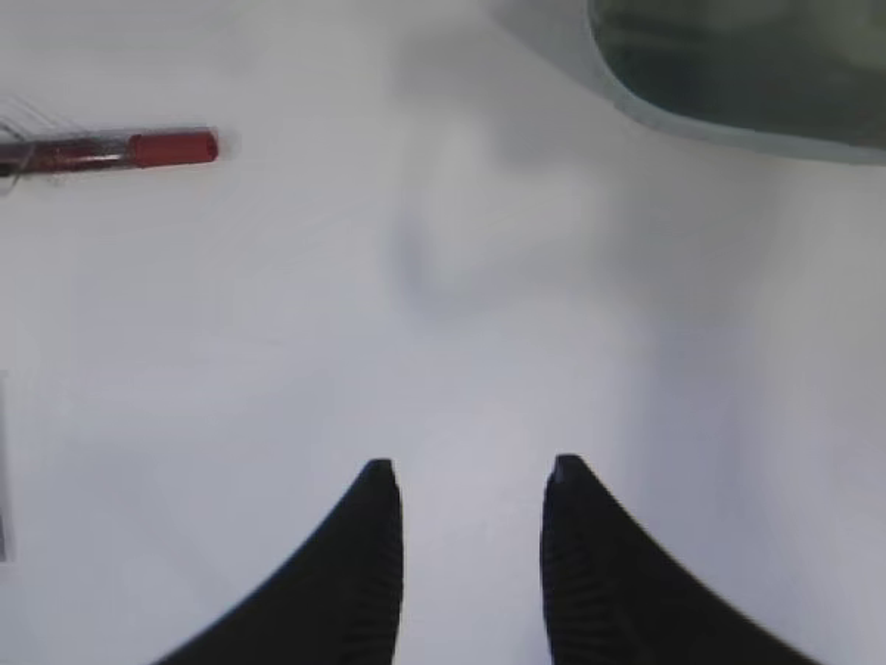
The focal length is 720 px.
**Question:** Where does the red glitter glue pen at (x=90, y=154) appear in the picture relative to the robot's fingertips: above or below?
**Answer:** above

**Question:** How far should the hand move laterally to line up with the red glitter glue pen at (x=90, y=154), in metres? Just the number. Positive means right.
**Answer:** -0.153

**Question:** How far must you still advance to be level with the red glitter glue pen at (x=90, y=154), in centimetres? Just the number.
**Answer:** 21.1

